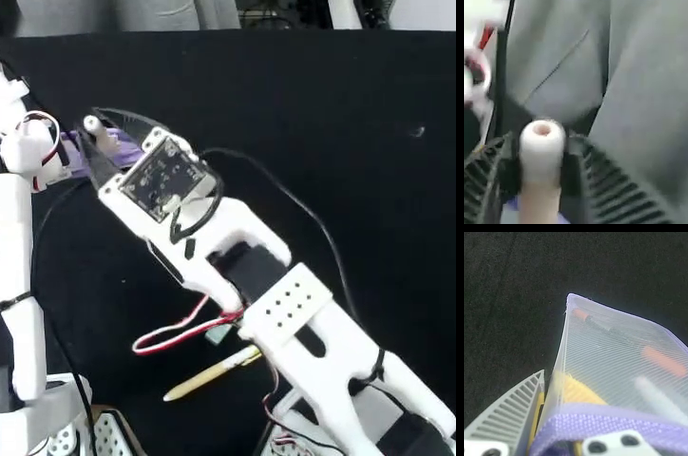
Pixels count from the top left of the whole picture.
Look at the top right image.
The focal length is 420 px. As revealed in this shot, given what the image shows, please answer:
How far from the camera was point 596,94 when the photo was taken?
2.037ft

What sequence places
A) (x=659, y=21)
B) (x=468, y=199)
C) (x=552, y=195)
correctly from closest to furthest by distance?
(x=468, y=199) < (x=552, y=195) < (x=659, y=21)

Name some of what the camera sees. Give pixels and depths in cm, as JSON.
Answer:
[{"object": "white pen", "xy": [540, 197], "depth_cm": 13.2}]

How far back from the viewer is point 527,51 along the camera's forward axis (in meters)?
0.651

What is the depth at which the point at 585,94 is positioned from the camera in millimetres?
626

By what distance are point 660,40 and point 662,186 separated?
211mm

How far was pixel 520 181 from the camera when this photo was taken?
0.130 m

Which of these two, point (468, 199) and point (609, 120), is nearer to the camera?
point (468, 199)

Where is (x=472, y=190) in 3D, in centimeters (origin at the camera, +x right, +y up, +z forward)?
(-2.5, -1.9, 10.3)

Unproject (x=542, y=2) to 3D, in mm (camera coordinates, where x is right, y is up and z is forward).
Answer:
(-50, 164, 614)

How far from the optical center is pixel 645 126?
0.581m

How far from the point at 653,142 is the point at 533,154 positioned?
47.7 centimetres

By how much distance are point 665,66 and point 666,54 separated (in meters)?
0.016

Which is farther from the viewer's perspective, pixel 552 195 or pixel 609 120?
pixel 609 120

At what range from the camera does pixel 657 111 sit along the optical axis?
1.859 feet

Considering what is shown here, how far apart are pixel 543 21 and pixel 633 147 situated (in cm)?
23.0

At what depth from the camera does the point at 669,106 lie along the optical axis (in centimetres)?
55.8

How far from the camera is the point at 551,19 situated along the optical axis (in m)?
0.627
